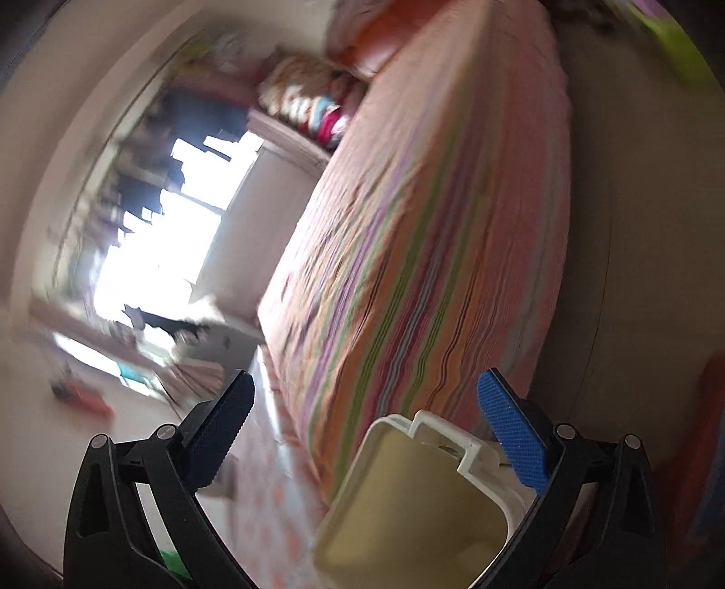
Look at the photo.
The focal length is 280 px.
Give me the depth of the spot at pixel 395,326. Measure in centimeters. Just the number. 33.5
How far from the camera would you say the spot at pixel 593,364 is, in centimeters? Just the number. 39.3
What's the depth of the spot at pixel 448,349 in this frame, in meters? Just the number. 0.348
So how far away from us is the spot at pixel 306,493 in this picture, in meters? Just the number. 0.337
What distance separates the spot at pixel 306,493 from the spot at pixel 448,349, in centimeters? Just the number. 30.1
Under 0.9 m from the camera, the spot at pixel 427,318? Yes
